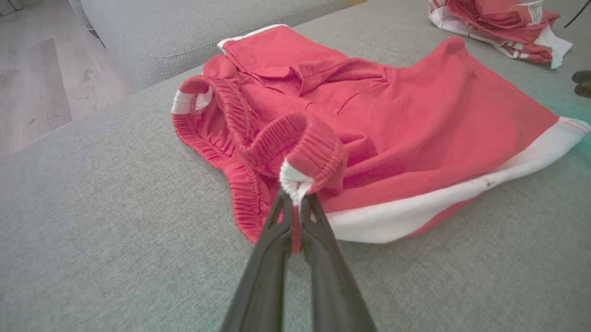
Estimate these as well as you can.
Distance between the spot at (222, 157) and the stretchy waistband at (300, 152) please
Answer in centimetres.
Straight line: 8.9cm.

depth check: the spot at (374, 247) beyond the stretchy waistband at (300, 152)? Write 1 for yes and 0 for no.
1

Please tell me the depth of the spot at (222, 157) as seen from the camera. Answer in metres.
Its depth is about 0.164m.

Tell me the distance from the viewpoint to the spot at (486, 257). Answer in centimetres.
The depth is 13.3cm.

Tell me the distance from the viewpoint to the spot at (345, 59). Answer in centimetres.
It's roughly 20.1cm from the lens.

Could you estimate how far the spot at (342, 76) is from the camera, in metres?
Estimated at 0.200m.

